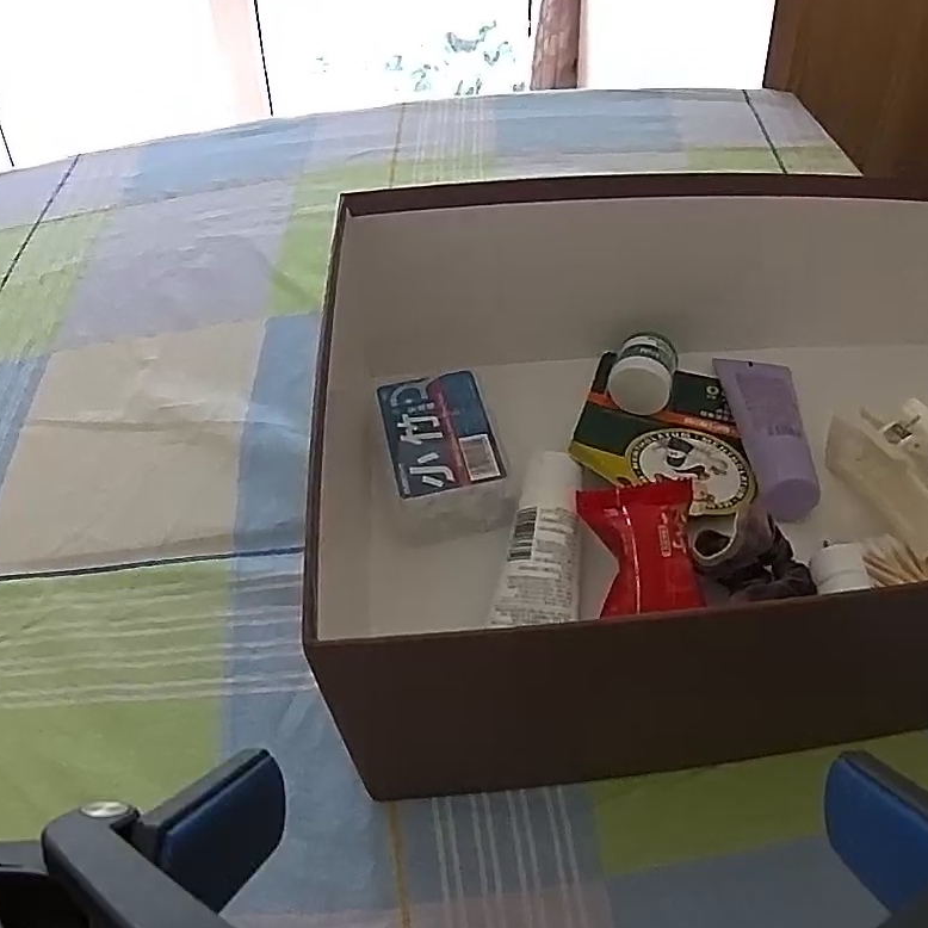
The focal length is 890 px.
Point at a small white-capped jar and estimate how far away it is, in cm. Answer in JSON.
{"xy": [644, 370], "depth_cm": 43.6}
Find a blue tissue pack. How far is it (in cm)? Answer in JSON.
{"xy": [444, 453], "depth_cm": 40.1}
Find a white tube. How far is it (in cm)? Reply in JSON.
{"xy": [540, 542], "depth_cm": 38.0}
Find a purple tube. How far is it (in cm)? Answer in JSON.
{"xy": [771, 434], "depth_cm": 42.1}
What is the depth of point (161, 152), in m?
0.644
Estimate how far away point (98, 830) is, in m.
0.088
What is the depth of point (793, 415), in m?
0.433
